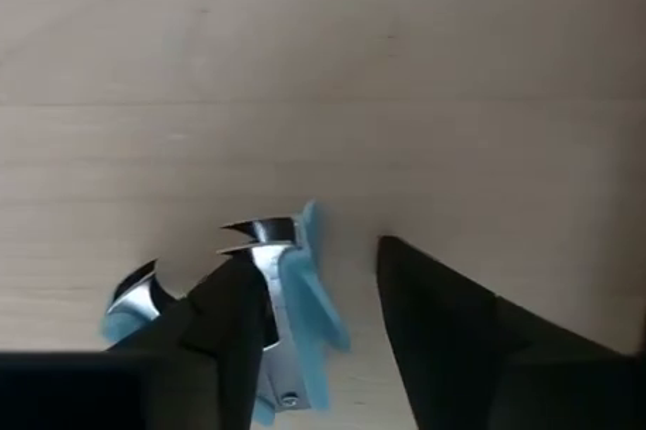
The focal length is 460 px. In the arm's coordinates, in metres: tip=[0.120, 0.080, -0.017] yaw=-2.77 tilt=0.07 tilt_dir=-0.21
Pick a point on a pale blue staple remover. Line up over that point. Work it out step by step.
Pale blue staple remover: at (296, 310)
Where the gripper would land: (320, 257)
Gap right in the picture ~ -0.006 m
Gap up in the picture ~ -0.010 m
Picture right, in the arm's axes = (cos(yaw), sin(yaw)) = (cos(-2.77), sin(-2.77)) = (-0.932, -0.363)
Picture up, in the arm's axes = (-sin(yaw), cos(yaw)) = (0.363, -0.932)
Move = gap right * picture right + gap up * picture up = -0.006 * (-0.932, -0.363) + (-0.010) * (0.363, -0.932) = (0.002, 0.011) m
New position = tip + move = (0.120, 0.080) + (0.002, 0.011) = (0.122, 0.091) m
Length of the move = sqrt(0.002**2 + 0.011**2) = 0.011 m
Lined up before the move (within 0.02 m)? 0.011 < 0.02, so yes
